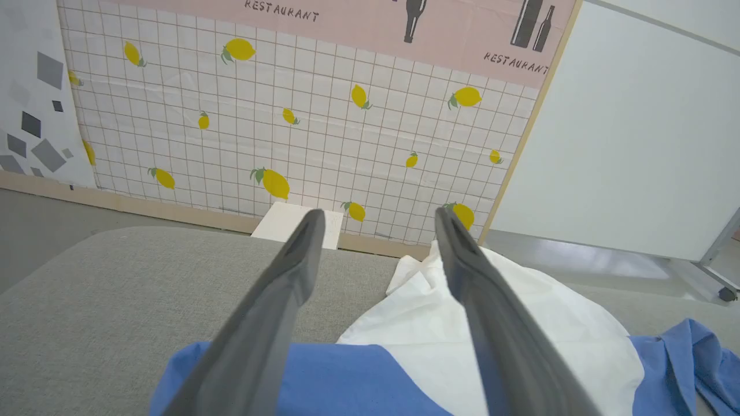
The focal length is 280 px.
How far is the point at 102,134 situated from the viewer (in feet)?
2.59

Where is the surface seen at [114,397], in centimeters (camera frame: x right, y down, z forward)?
(-17.6, 13.7, 18.2)

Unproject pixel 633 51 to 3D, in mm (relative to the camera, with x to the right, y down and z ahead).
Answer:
(809, -454, 829)

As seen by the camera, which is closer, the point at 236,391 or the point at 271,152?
the point at 236,391

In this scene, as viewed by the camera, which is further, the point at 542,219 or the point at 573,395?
the point at 542,219

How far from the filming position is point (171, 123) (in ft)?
2.53

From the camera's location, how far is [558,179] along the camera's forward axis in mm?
1029

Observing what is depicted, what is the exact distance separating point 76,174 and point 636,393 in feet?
4.43

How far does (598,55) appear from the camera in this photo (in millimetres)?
836

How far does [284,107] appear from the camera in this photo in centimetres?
74.9

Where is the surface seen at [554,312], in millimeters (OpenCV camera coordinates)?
(204, 127, 307)

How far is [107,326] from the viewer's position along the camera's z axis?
22.8 cm

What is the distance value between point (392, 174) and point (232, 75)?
49.9 cm

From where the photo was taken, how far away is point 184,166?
32.77 inches

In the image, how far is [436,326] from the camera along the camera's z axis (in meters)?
0.26

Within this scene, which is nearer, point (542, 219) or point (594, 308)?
point (594, 308)

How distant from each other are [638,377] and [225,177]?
0.94 m

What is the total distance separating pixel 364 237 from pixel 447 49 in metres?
0.59

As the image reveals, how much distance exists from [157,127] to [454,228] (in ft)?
3.13

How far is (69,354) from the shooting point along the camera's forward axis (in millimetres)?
201

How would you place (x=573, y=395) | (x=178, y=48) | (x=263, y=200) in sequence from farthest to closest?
1. (x=263, y=200)
2. (x=178, y=48)
3. (x=573, y=395)

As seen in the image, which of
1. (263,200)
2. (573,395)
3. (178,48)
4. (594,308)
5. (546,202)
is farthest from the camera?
(546,202)

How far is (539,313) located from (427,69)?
60.6 cm
